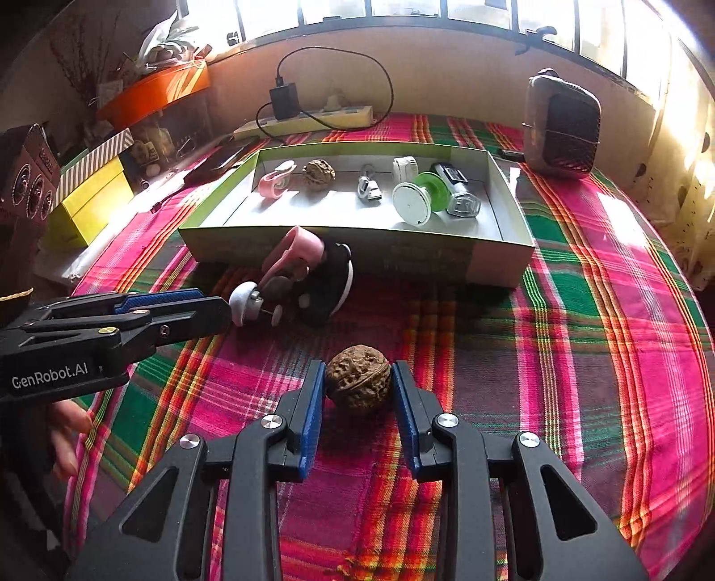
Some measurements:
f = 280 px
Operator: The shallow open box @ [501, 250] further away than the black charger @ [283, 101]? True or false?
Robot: false
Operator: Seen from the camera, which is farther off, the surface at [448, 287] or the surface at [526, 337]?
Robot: the surface at [448, 287]
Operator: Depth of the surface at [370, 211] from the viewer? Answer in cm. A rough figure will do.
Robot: 22 cm
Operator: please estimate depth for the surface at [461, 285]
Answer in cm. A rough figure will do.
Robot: 16 cm
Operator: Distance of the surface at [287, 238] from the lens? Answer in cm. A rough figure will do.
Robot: 15 cm
